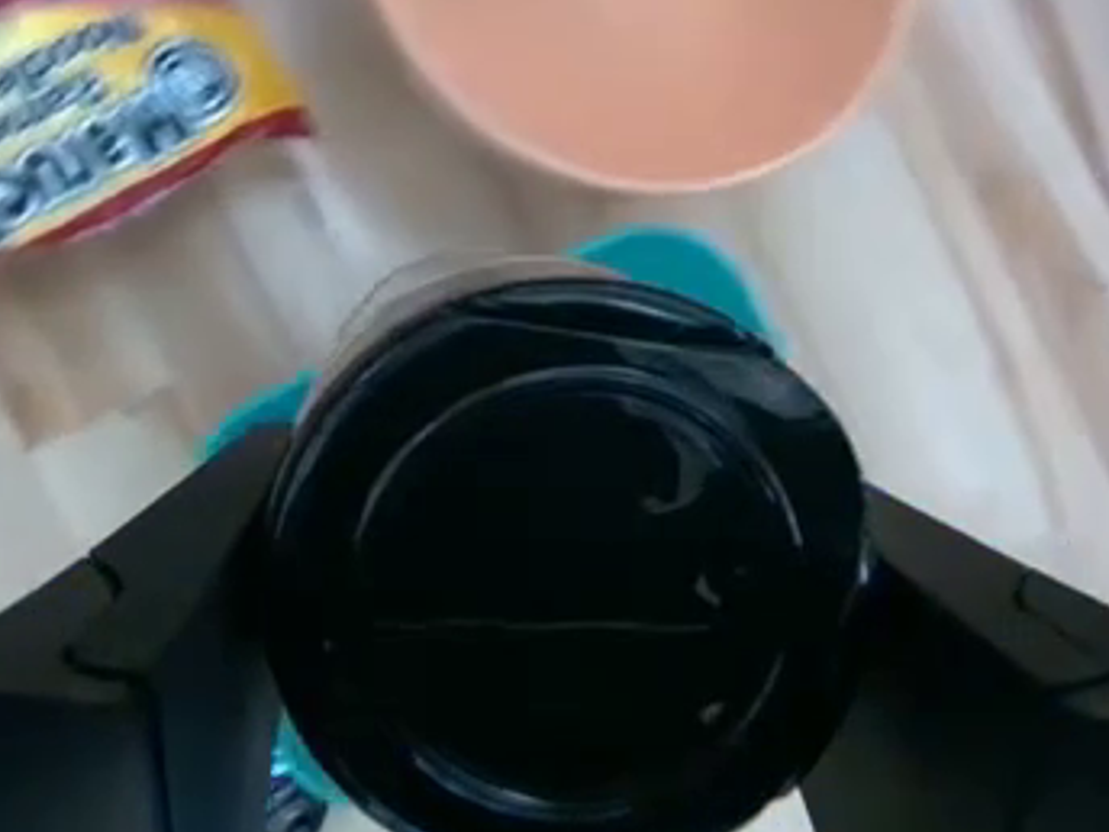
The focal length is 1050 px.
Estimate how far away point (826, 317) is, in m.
0.341
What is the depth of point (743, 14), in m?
0.308
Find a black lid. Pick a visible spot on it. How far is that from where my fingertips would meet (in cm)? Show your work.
Where the fingertips would meet: pixel (528, 475), depth ≈ 10.9 cm
Black lid: pixel (572, 556), depth ≈ 7.5 cm
Forward = object depth − fingertip depth = 7.5 − 10.9 = -3.4 cm
Right of the fingertips ≈ 0.0 cm
Down from the fingertips ≈ 0.0 cm
Total distance = √(forward² + right² + down²) = √((-3.4)² + 0.0² + 0.0²) = 3.4 cm
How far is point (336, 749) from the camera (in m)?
0.075
